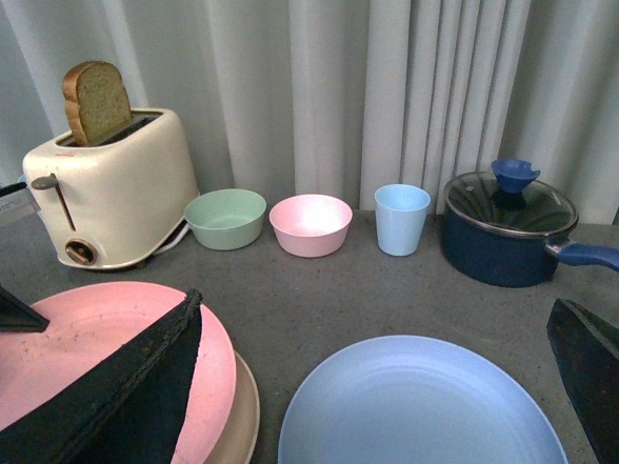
The light blue plate at <417, 400> would end up on which side, right or left, if the picture were turned through 360°?
Right.
In normalised coordinates running from -1 at the right edge to +1 at the left edge, is the pot at <511, 222>'s horizontal coordinate positive or negative?
Negative.
If the robot turns its camera a little to the left, does the pot at <511, 222> move toward the middle of the view?
No.
